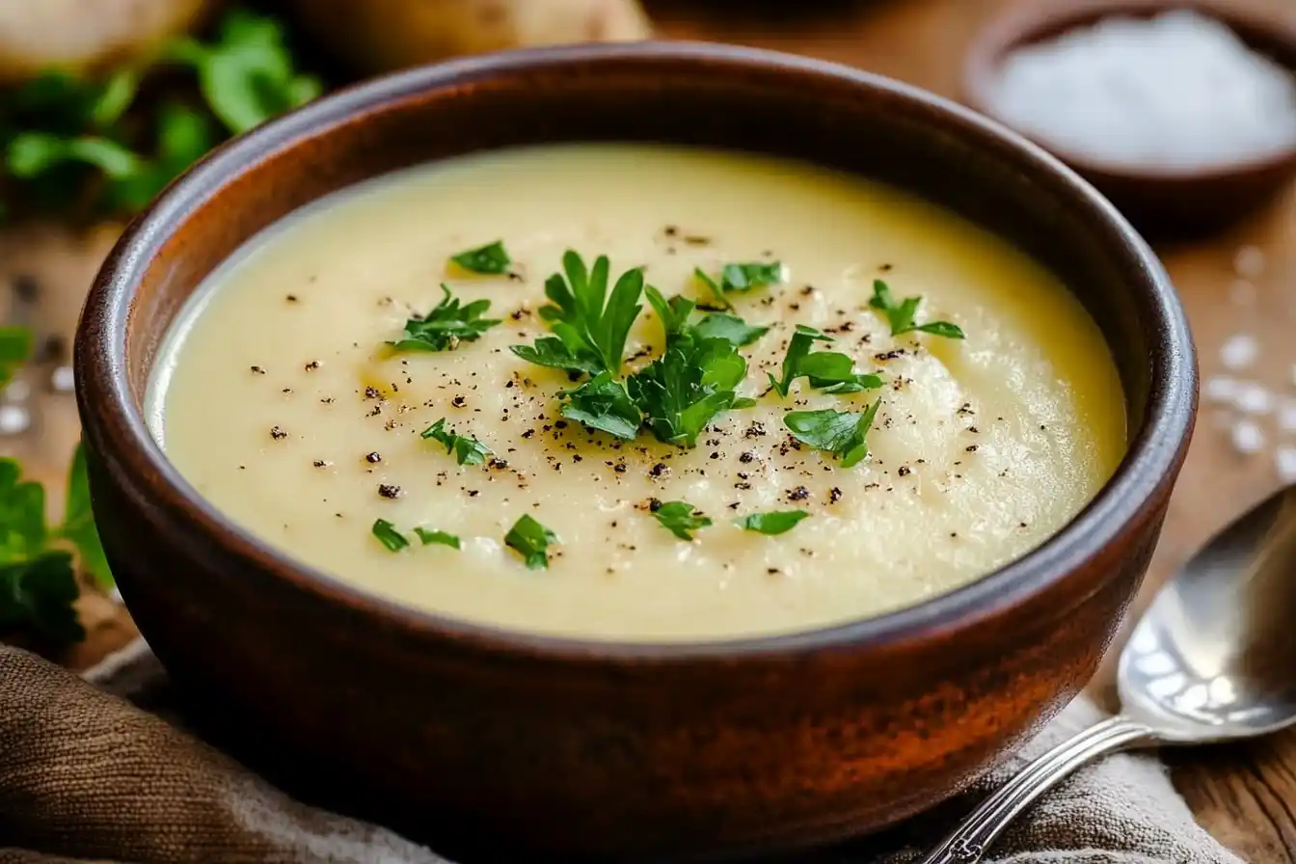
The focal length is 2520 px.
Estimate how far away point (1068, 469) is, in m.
0.347
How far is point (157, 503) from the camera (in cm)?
31.0
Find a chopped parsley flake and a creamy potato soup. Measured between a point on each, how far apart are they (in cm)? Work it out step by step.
Chopped parsley flake: at (445, 325), depth ≈ 36.5 cm
Creamy potato soup: at (630, 418), depth ≈ 34.5 cm
Gap across the image ≈ 3.0 cm
Depth gap = 36.5 - 34.5 = 2.0 cm
Distance = √(gap across the image² + depth gap²) = √(3.0² + 2.0²) = 3.6 cm
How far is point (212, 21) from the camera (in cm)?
53.0
